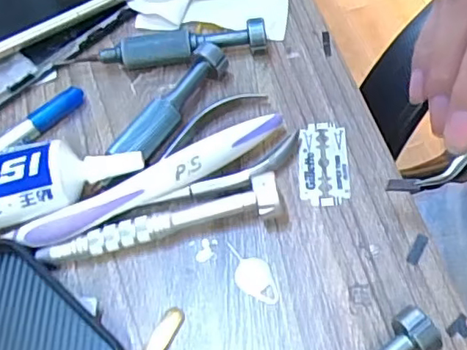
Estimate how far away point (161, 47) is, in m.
0.285
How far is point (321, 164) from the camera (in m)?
0.256
